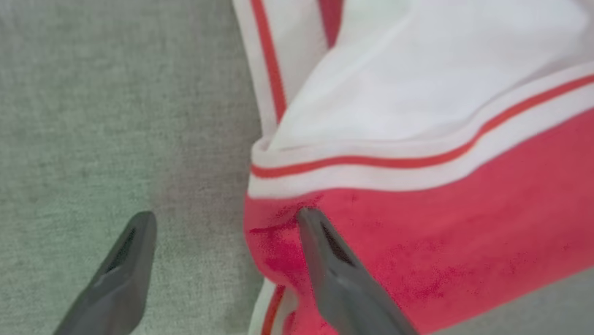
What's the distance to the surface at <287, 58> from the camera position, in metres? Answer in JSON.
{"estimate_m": 0.103}

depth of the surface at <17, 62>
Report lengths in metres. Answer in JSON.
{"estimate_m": 0.094}

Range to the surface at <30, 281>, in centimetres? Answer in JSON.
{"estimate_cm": 11.0}

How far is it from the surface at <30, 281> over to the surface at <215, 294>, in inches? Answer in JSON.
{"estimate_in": 2.6}

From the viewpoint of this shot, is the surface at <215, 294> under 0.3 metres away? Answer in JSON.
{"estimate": true}

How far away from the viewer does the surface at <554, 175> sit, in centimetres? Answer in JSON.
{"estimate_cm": 14.9}

